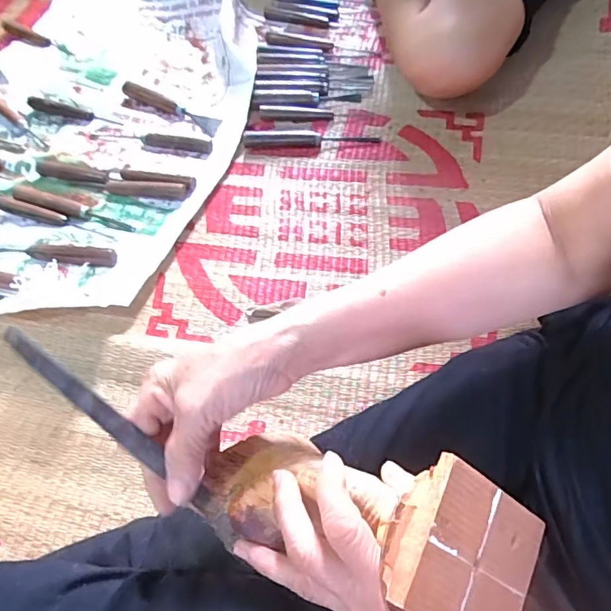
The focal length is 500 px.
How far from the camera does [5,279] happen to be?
2.028 feet

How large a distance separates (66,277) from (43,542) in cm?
29.6

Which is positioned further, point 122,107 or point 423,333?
point 122,107

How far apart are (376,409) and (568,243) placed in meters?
0.204

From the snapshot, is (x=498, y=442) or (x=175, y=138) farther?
(x=175, y=138)

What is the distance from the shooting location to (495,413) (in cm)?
38.4

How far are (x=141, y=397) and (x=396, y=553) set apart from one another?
0.572 ft

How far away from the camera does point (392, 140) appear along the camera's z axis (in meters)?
0.688

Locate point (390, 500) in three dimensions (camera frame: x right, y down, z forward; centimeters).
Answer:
(4.8, 11.0, 28.3)

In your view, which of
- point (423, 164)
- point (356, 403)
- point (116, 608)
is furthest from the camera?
point (423, 164)

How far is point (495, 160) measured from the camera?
65.9 centimetres

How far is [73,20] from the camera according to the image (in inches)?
32.85

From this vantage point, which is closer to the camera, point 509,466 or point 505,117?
point 509,466

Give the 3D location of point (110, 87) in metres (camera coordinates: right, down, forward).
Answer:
(-0.291, -0.326, 0.749)

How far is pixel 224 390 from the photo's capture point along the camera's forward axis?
0.294 m

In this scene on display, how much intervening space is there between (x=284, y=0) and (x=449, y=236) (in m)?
0.665

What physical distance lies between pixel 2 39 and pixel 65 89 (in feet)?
0.599

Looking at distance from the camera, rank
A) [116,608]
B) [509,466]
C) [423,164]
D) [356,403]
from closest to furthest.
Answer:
1. [116,608]
2. [509,466]
3. [356,403]
4. [423,164]

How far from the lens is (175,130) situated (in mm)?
720

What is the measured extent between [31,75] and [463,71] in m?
0.637

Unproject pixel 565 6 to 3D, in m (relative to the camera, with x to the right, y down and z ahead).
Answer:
(0.401, -0.461, 0.773)

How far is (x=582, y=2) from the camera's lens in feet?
2.546

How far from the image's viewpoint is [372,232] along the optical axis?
0.627 metres
